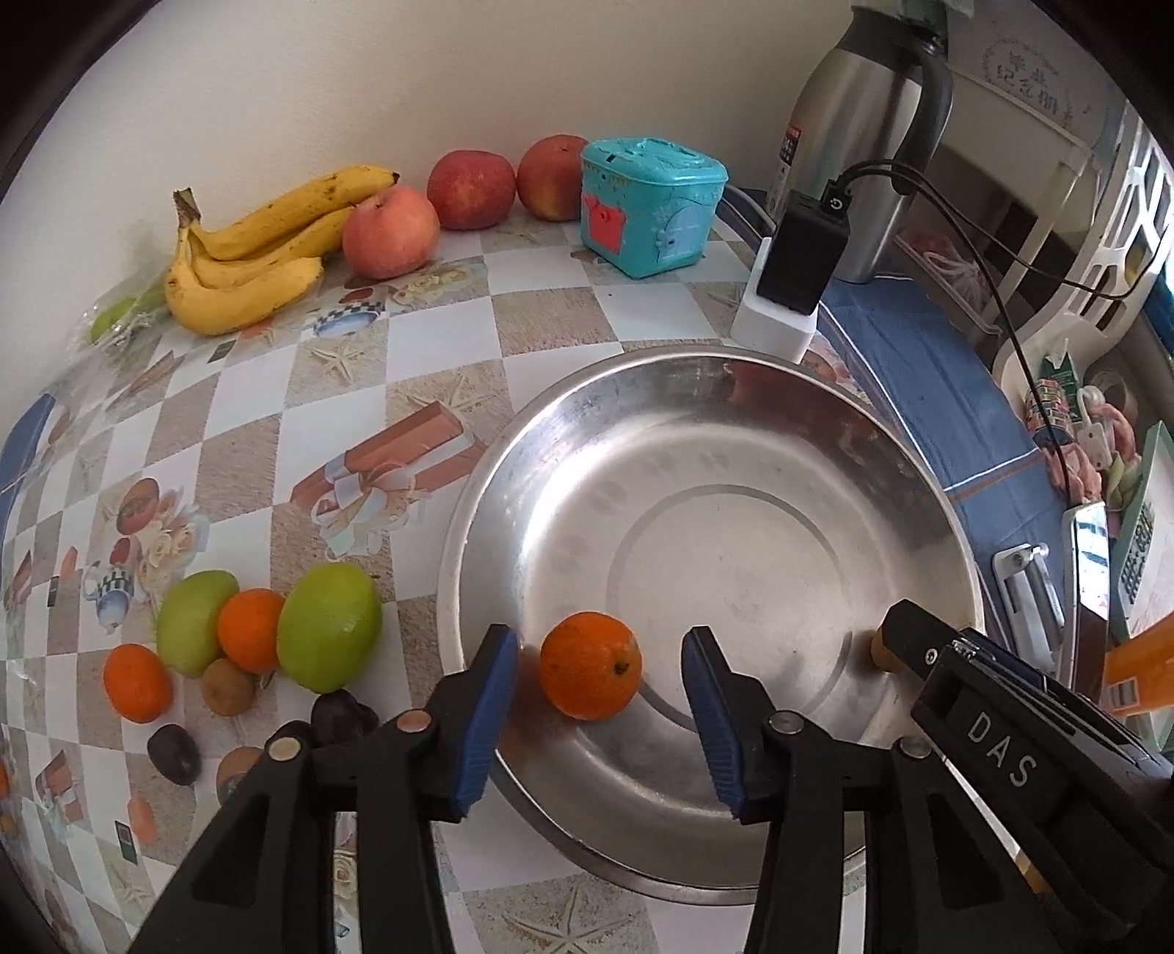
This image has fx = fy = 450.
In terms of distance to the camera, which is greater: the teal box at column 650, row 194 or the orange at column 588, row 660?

the teal box

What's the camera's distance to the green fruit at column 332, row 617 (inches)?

about 5.3 in

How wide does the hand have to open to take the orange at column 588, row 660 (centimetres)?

about 3.4 cm

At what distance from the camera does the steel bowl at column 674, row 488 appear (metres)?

about 0.205 m

